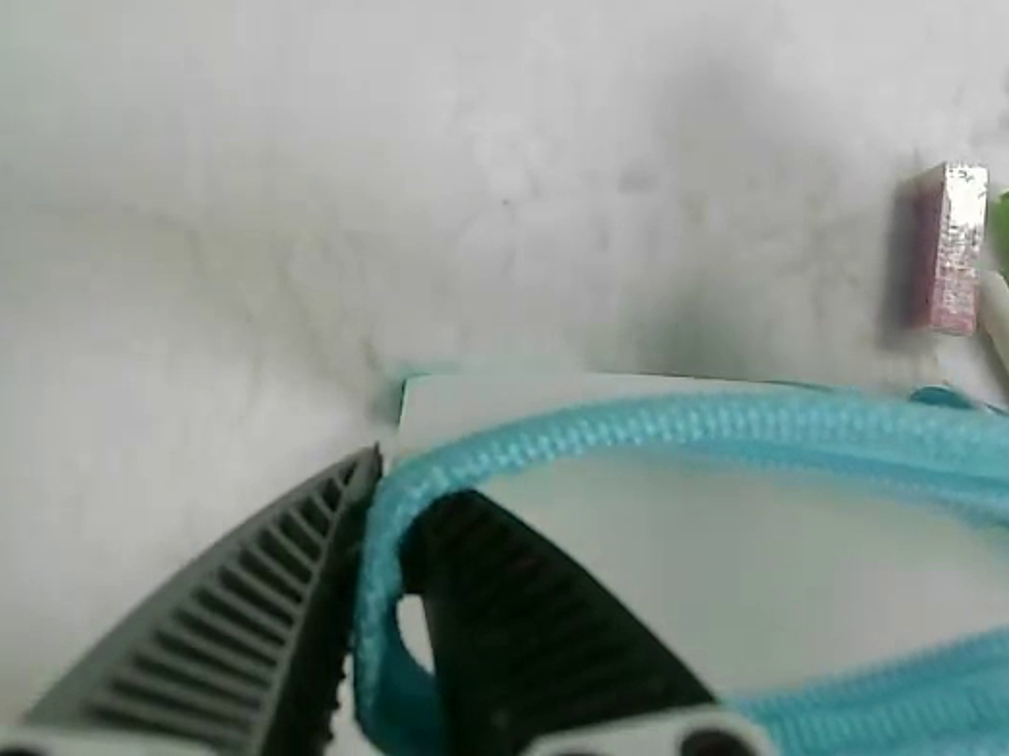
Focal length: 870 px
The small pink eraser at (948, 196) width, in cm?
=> 2.1 cm.
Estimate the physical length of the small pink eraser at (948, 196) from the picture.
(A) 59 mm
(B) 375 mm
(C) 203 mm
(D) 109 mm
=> (A) 59 mm
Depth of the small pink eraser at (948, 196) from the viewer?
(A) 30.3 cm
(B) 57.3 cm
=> (A) 30.3 cm
